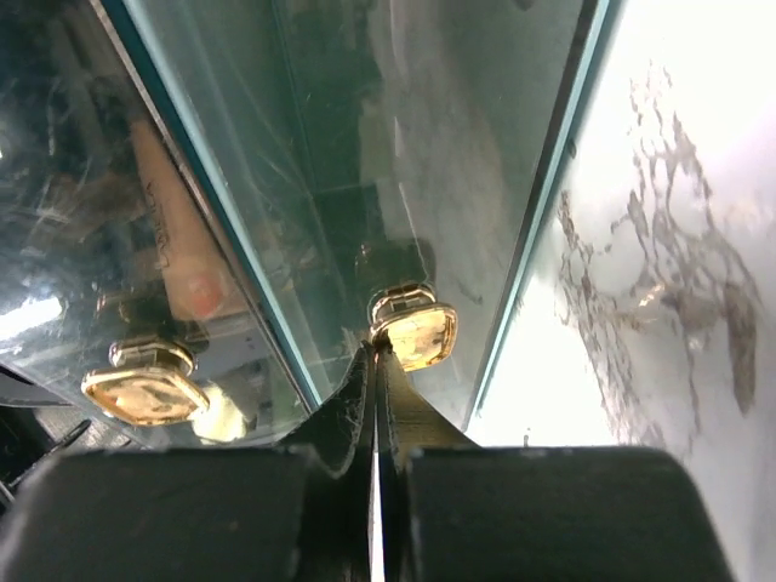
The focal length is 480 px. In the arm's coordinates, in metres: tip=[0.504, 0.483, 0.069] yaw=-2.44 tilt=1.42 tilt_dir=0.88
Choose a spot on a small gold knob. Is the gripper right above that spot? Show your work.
Small gold knob: pixel (147, 391)
Going straight down, the gripper lands at: (379, 358)
Offset right in the picture ≈ 0.000 m
Offset up in the picture ≈ 0.001 m
Picture right, in the arm's axes = (cos(yaw), sin(yaw)) = (cos(-2.44), sin(-2.44)) = (-0.764, -0.645)
Picture up, in the arm's axes = (-sin(yaw), cos(yaw)) = (0.645, -0.764)
Move = offset right · picture right + offset up · picture up = 0.000 · (-0.764, -0.645) + 0.001 · (0.645, -0.764) = (0.001, -0.001) m
Goal = tip + move = (0.504, 0.483) + (0.001, -0.001) = (0.505, 0.482) m
Distance to move = √(0.001² + (-0.001)²) = 0.001 m
Lined up (within 0.02 m)? 0.001 < 0.02, so yes
